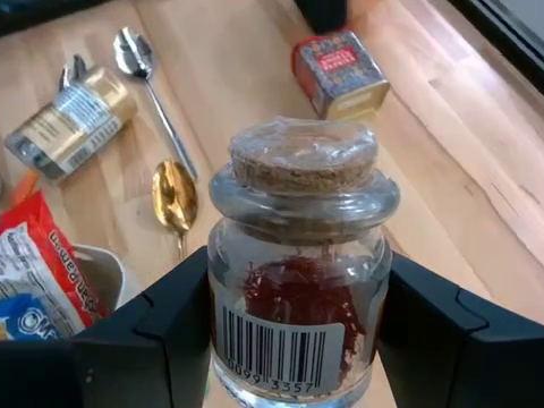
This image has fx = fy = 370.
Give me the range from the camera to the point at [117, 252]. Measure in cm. Maybe 32.8 cm.
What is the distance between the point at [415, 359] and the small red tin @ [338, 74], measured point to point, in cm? Close to 31.1 cm.
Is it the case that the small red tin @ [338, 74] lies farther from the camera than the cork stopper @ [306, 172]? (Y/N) Y
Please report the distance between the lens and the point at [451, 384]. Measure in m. Estimated at 0.070 m.
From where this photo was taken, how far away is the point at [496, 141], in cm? 37.3 cm, roughly.
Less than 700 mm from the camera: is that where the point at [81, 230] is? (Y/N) Y
